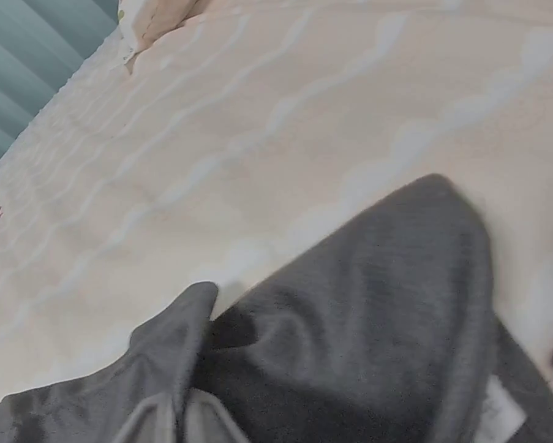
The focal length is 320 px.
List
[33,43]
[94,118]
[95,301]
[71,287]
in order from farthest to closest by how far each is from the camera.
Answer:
[33,43]
[94,118]
[71,287]
[95,301]

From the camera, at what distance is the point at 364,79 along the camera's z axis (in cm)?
17.0

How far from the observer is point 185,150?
0.21 metres

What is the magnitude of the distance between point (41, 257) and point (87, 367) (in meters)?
0.16

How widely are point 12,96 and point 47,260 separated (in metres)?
1.45

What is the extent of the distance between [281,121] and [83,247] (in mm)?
168

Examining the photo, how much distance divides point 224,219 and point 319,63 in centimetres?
12.0

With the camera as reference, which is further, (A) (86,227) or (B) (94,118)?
(B) (94,118)

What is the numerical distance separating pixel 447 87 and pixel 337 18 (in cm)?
11.2

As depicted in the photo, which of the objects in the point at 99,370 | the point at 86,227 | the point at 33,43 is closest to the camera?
the point at 99,370

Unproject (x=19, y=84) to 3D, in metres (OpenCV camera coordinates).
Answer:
(-1.128, -0.664, 1.059)

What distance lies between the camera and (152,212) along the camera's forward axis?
18.9 centimetres

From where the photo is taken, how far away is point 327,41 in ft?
0.67

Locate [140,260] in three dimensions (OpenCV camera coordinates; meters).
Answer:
(-0.077, 0.023, 0.169)

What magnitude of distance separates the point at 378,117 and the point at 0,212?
61.1cm

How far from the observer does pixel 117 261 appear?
0.586 ft

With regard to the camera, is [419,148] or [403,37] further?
[403,37]

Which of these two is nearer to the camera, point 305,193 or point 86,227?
point 305,193

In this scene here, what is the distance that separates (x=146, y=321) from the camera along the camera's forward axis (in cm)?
14.3

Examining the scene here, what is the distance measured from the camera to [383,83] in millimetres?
162

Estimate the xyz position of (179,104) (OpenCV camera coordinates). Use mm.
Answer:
(-80, -103, 258)

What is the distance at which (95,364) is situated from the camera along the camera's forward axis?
0.14 meters

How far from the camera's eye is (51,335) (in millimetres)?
171
